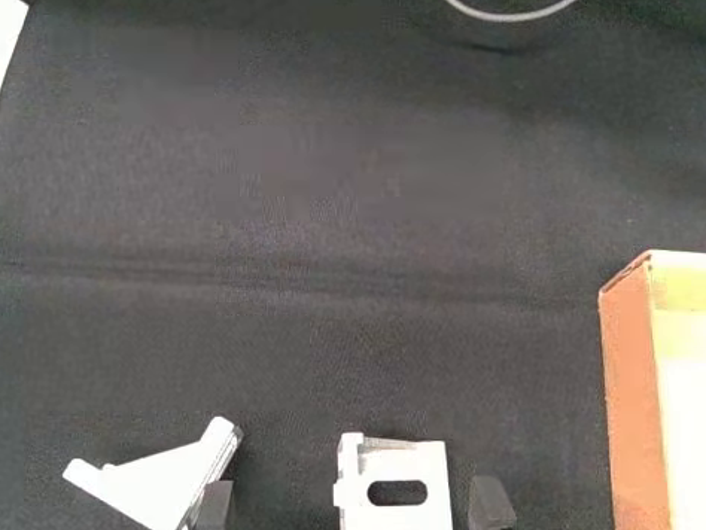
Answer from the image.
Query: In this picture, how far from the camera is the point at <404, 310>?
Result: Approximately 23.7 centimeters
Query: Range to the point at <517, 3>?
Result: Approximately 30.1 centimeters
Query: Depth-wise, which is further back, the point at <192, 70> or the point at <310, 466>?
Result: The point at <192, 70>
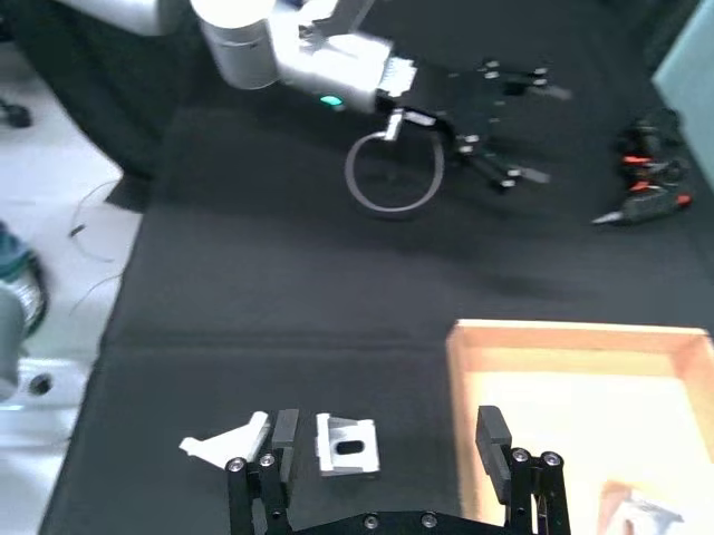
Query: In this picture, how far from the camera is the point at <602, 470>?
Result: Approximately 31.9 centimeters
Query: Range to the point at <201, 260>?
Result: Approximately 37.9 centimeters
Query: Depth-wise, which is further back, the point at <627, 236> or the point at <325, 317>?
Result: The point at <627, 236>
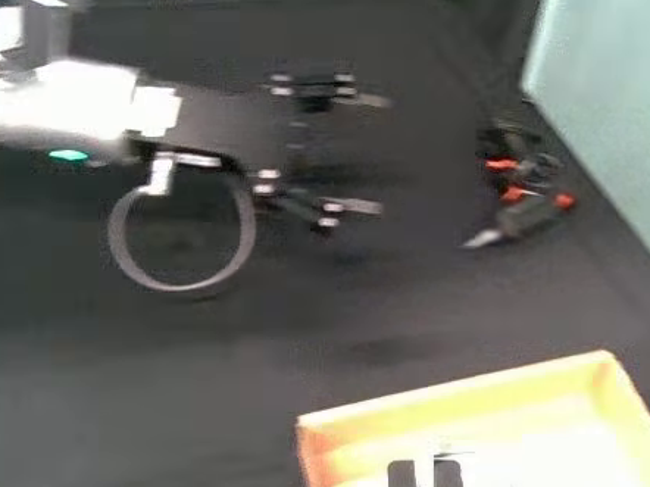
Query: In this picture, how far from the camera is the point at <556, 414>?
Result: Approximately 36.0 centimeters
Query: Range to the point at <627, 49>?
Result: Approximately 82.6 centimeters
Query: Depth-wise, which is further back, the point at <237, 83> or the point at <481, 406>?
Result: The point at <237, 83>
